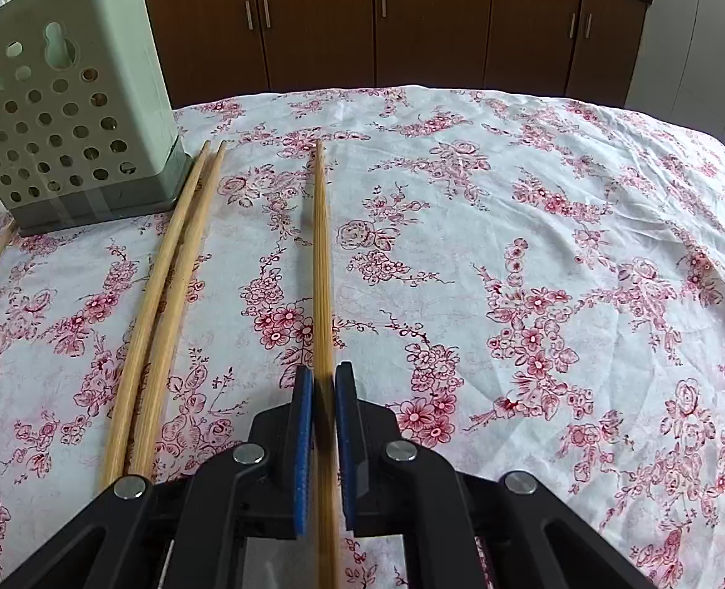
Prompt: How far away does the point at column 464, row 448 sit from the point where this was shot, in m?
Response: 0.112 m.

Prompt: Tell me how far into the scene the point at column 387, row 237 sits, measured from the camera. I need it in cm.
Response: 17.1 cm.

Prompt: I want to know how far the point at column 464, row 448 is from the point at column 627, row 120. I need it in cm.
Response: 36.1 cm.

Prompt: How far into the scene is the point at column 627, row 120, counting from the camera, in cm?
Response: 28.6 cm.

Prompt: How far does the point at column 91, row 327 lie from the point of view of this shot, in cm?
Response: 13.6 cm.

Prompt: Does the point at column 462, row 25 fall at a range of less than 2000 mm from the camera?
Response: Yes.

